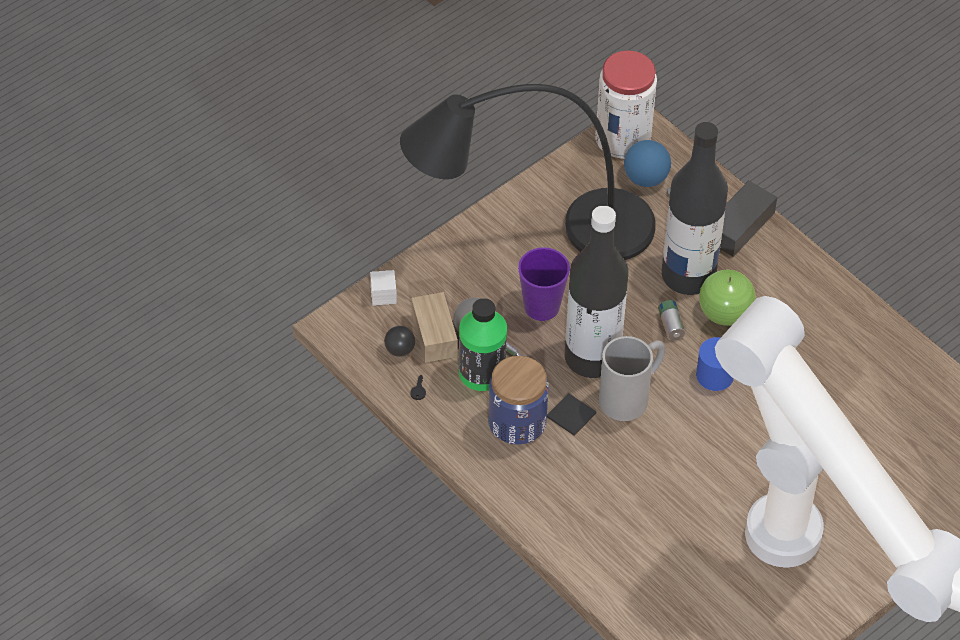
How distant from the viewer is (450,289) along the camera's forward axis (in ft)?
12.32

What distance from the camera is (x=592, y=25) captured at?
5.33 m

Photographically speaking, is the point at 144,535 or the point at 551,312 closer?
the point at 551,312

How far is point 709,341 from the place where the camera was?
364.4cm

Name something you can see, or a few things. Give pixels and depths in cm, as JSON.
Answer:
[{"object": "mug", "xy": [627, 376], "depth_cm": 354.7}, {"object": "jar", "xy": [626, 100], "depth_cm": 379.3}]

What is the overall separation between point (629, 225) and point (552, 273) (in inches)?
6.13

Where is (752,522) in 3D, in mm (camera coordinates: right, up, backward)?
(349, -259, -3493)

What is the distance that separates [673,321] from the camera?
3695 mm

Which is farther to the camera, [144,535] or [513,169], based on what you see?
[513,169]

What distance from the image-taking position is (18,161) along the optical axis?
5096 millimetres

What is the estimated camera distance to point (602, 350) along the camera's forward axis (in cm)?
362.0

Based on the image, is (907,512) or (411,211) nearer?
(907,512)

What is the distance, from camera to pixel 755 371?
3235 millimetres

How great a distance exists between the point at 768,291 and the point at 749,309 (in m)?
0.50

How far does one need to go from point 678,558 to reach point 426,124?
0.65 m

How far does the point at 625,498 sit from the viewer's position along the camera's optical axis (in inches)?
139.90

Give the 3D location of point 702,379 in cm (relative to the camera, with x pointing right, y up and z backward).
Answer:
(29.8, -8.0, -365.2)

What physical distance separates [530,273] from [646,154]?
25.8 centimetres
